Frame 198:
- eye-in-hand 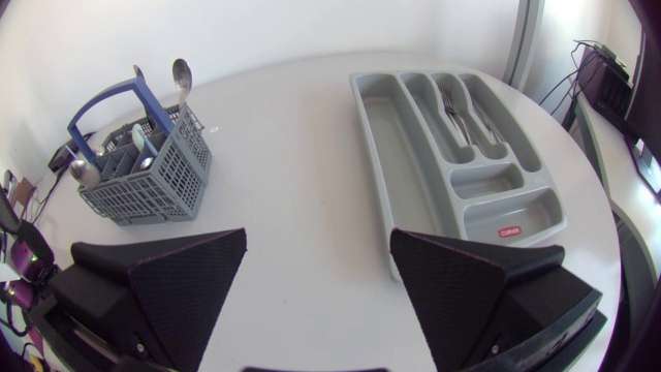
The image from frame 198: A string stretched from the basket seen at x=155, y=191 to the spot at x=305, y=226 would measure 20.2 centimeters.
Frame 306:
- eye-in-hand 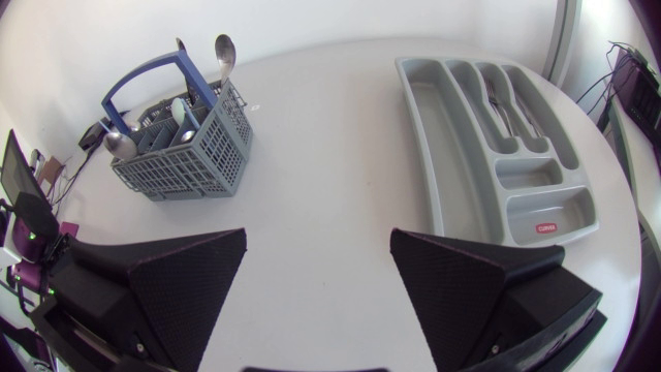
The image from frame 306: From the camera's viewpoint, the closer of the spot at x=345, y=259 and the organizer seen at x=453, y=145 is the spot at x=345, y=259.
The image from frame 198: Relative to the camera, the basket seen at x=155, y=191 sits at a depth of 24.7 centimeters.
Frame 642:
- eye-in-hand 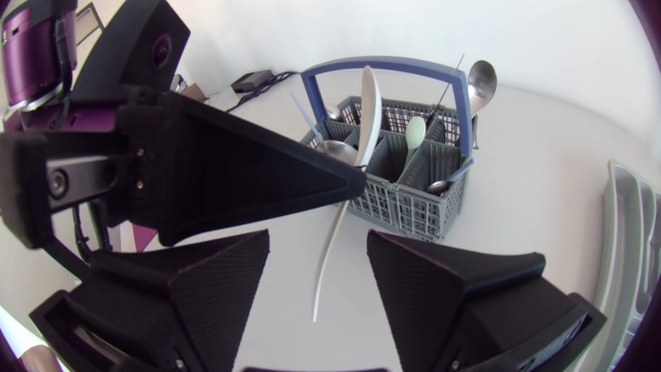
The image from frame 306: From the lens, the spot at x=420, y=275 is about 7.4 centimeters away.
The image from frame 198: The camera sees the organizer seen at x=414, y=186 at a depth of 30.2 centimeters.
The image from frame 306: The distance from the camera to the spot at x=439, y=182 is 27.6 centimeters.
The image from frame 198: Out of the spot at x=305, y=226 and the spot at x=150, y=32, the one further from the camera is the spot at x=150, y=32.
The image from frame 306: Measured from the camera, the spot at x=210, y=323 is 6.5 centimeters away.
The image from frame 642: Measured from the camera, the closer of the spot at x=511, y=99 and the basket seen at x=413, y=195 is the basket seen at x=413, y=195.
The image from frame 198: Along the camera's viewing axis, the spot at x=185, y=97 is 31.1 centimeters out.
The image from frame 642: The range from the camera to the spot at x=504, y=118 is 37.1 centimeters.
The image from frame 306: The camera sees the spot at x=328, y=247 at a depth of 26.0 centimeters.
